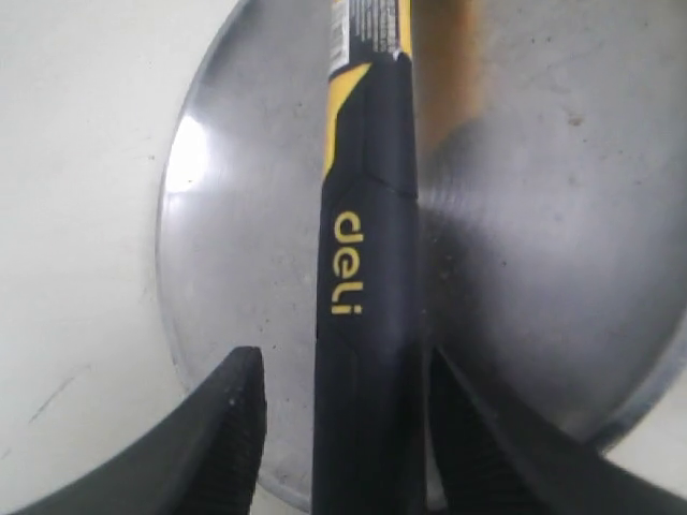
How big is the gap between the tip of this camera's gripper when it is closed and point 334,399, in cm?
0.5

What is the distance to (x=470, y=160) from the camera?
0.157 meters

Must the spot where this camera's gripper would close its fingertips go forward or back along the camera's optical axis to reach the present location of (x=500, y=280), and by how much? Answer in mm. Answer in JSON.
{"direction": "forward", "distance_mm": 25}

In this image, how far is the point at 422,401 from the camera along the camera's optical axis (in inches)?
4.65

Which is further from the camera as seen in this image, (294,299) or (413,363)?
(294,299)

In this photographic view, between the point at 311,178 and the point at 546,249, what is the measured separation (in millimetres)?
88

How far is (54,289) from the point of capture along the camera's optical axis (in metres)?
0.308

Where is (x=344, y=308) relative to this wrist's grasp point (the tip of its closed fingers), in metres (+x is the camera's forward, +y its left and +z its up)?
(0.001, 0.001, 0.017)

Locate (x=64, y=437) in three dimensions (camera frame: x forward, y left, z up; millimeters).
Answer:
(274, 142, -102)

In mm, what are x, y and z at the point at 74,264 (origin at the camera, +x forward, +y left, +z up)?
(299, 150, -15)

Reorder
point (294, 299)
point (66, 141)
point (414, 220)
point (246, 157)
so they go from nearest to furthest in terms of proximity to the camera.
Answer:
point (414, 220)
point (294, 299)
point (246, 157)
point (66, 141)

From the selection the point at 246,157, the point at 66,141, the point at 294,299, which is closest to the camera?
the point at 294,299

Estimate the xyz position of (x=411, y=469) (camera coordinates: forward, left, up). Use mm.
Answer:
(111, -15, -48)

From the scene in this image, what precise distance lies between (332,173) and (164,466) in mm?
83

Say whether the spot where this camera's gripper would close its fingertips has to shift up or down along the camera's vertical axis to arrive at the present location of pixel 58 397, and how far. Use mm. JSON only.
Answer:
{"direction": "down", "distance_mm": 52}

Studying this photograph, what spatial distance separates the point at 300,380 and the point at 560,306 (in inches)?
3.45

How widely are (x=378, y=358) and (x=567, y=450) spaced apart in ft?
0.153

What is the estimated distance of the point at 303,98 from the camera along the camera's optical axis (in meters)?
0.200

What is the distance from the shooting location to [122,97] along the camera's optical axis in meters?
0.298

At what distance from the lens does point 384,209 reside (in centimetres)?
12.8

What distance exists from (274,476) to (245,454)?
0.078 metres

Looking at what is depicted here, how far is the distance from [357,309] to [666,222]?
70 mm

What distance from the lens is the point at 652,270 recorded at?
0.117 metres

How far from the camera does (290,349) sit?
0.184 meters

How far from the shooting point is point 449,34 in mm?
166

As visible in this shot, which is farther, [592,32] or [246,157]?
[246,157]

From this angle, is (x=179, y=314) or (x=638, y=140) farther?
(x=179, y=314)
